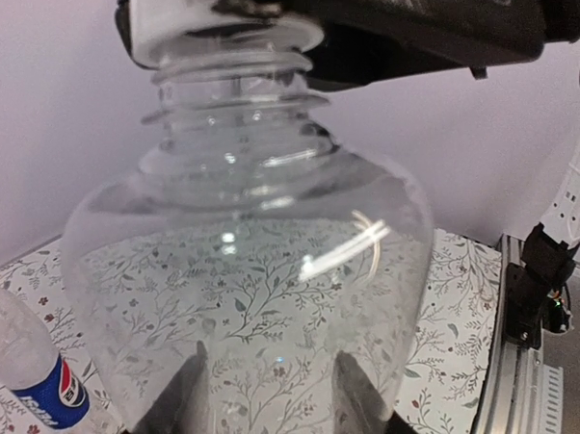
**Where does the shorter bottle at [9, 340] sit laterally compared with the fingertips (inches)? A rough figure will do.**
Left: 7 inches.

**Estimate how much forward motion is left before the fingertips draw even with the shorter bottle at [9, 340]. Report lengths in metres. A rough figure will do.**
0.04 metres.

